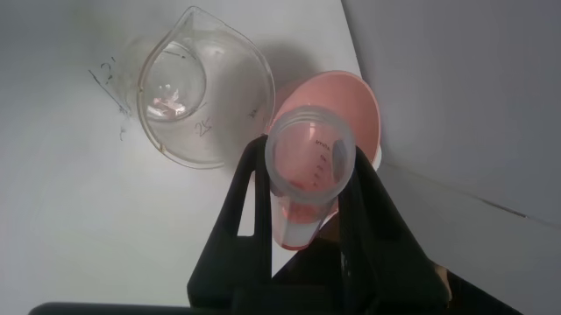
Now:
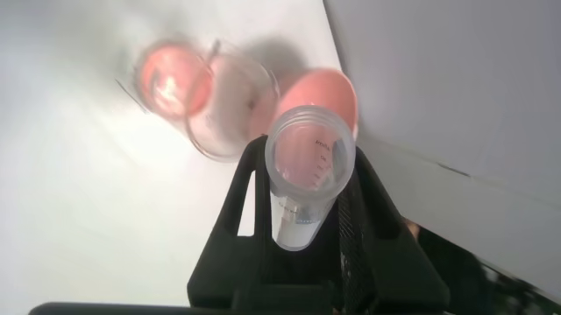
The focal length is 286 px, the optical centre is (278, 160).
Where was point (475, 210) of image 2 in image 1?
[533, 261]
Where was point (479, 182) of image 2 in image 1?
[538, 224]
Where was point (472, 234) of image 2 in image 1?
[529, 292]
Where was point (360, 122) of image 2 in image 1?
[384, 146]
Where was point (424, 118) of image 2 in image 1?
[463, 140]
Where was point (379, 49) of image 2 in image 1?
[407, 57]
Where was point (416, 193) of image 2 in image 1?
[453, 235]
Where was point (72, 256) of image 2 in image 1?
[20, 278]
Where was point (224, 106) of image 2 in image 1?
[221, 113]
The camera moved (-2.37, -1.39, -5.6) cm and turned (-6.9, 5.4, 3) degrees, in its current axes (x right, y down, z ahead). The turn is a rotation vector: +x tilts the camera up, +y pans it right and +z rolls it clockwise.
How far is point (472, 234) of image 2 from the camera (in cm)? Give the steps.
Same point in image 1: (529, 292)
Lens distortion: small
Corrected for the turn = (529, 292) rotated by (6.9, -5.4, -3) degrees = (481, 234)
Parallax in x = 481 - 472 = 9 px, too small to triangulate
Depth ~ 52.2 cm
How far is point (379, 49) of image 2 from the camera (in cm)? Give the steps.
Same point in image 1: (407, 57)
Lens distortion: small
Corrected for the turn = (407, 57) rotated by (6.9, -5.4, -3) degrees = (375, 15)
Parallax in y = 15 - 49 = -34 px
Pixels from centre = 15 - 160 = -145 px
Depth = (focal length * move down - pixels from centre * move ahead) / parallax = (286 * (-1.39) - (-145) * (-5.6)) / (-34) = (-397.54 - 812) / (-34) = -1209.54 / (-34) = 35.6 cm
